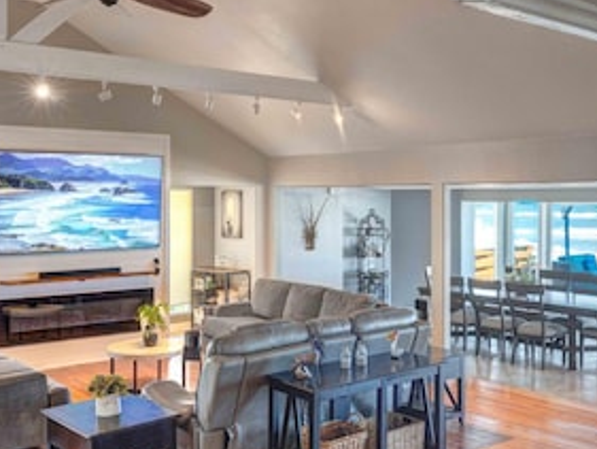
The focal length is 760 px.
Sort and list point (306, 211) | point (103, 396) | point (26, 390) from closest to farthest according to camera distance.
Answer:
point (103, 396), point (26, 390), point (306, 211)

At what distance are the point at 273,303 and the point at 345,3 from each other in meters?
3.83

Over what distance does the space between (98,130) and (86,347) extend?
7.99 feet

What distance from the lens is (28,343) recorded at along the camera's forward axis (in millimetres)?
8229

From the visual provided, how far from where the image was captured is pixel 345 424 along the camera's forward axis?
494 centimetres

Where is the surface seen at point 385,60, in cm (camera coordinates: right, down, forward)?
(74, -140, 636)

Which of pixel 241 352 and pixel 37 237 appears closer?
pixel 241 352

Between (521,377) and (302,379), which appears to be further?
(521,377)

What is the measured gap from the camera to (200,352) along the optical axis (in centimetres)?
753

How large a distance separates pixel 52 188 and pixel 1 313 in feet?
4.59

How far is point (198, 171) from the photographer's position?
9632 mm

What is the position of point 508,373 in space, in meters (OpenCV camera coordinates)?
(2.22, 1.56, 8.04)

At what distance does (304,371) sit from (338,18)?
285cm

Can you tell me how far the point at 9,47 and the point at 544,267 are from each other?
8.74 m

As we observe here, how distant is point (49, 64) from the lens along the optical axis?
18.9 feet

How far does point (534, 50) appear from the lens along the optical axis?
538 cm

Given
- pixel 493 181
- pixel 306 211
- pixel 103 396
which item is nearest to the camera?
pixel 103 396

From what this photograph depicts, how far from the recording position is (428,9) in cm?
534

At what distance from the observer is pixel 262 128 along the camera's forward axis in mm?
9396

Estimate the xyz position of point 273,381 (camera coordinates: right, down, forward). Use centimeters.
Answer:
(-16, 98, 483)

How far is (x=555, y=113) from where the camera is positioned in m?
6.34

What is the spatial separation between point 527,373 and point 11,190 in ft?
18.8

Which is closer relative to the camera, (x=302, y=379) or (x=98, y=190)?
(x=302, y=379)
